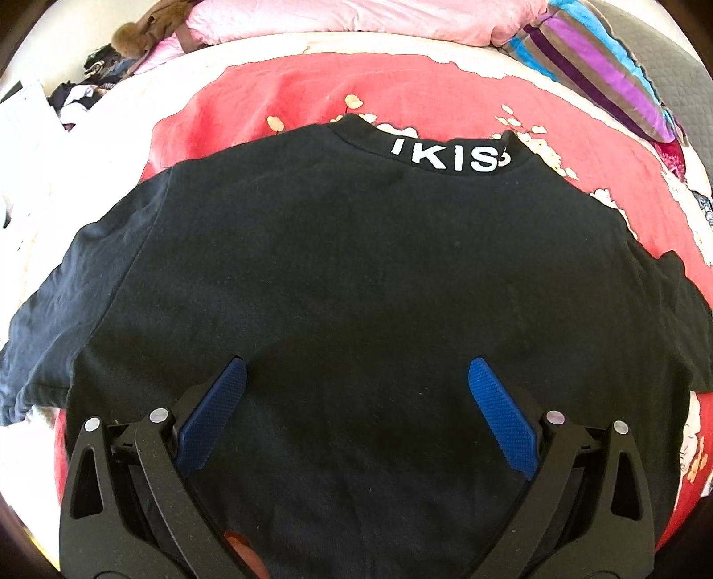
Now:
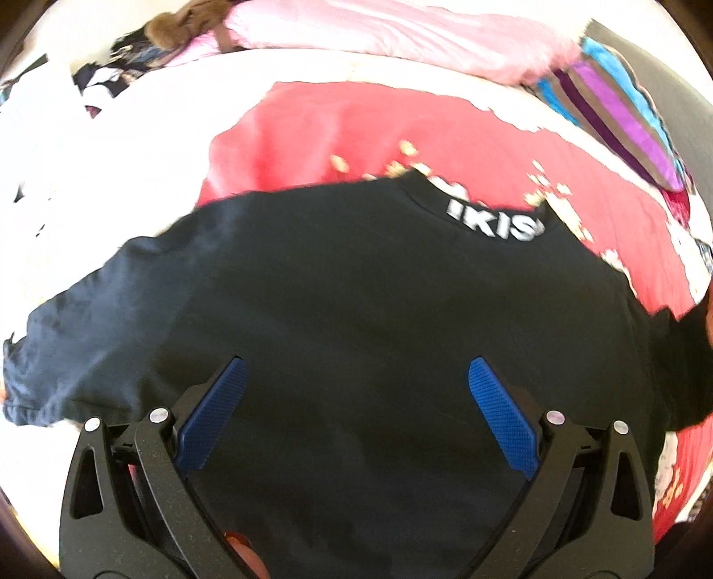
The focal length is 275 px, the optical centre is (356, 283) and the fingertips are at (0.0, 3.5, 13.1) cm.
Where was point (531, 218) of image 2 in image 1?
[493, 147]
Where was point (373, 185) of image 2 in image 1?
[303, 133]
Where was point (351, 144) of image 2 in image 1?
[290, 105]
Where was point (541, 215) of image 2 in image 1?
[506, 145]
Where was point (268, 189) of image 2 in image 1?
[200, 157]
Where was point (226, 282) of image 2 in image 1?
[160, 252]
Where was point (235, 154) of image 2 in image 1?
[174, 133]
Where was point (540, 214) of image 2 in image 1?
[504, 144]
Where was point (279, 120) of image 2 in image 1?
[221, 96]
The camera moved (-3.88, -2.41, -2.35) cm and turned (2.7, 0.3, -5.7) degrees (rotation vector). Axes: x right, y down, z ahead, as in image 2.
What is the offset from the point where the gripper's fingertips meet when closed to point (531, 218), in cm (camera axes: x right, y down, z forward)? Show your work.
In image 1: (493, 147)
Lens distortion: too large to triangulate
Estimated depth ≈ 18.8 cm
Right of the camera ≈ 14.5 cm
Down from the camera ≈ -5.4 cm
From the fingertips = (right, down, depth) - fingertips = (14.5, -5.4, 18.8) - (0.0, 3.5, 13.1) = (14.5, -8.9, 5.7) cm
Between the fingers? no
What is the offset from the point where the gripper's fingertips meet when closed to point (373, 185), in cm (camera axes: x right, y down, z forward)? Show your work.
In image 1: (303, 133)
Lens distortion: too large to triangulate
Estimated depth ≈ 19.1 cm
Right of the camera ≈ 1.3 cm
Down from the camera ≈ -7.2 cm
From the fingertips = (right, down, depth) - fingertips = (1.3, -7.2, 19.1) - (0.0, 3.5, 13.1) = (1.3, -10.7, 6.0) cm
Between the fingers? no
